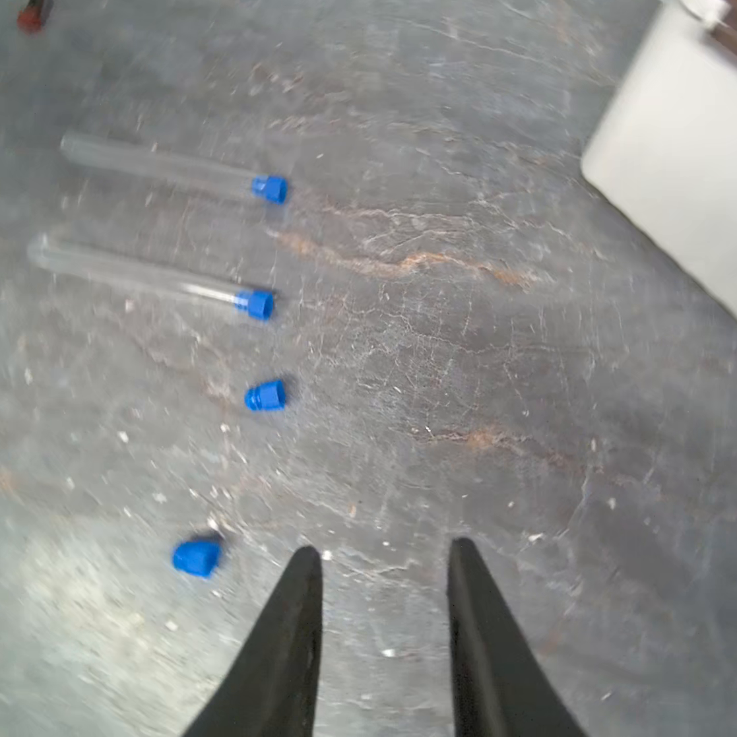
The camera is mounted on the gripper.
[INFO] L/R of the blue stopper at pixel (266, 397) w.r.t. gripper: Left.
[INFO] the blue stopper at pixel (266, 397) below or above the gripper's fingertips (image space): Above.
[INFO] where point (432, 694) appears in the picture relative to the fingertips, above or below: Below.
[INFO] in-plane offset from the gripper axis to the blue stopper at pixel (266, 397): Left: 6.5cm, down: 5.7cm.
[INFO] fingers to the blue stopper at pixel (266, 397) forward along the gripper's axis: 14.7cm.
